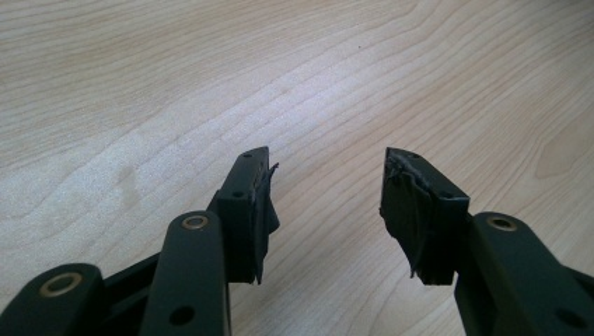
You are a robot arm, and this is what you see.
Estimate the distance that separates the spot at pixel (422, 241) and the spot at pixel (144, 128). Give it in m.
0.109
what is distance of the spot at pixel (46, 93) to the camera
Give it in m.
0.113
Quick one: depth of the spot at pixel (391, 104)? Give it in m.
0.163
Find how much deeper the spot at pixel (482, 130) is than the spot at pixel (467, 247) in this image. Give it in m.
0.109
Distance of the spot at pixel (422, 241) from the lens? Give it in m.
0.077
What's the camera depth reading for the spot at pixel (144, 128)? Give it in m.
0.122
